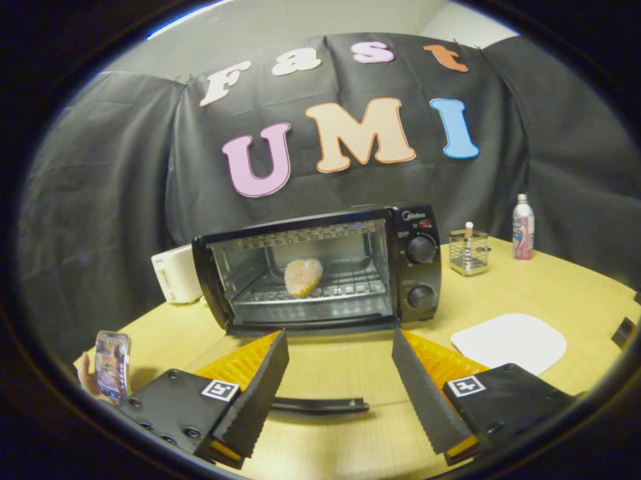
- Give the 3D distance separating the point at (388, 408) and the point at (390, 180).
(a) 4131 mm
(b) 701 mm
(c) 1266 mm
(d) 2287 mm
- b
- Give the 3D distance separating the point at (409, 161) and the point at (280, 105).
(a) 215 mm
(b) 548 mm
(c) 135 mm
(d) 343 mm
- b
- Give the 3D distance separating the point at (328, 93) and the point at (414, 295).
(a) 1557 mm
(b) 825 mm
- b
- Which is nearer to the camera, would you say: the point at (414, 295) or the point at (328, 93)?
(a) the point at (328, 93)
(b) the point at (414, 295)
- b
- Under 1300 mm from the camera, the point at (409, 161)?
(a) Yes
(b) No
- a
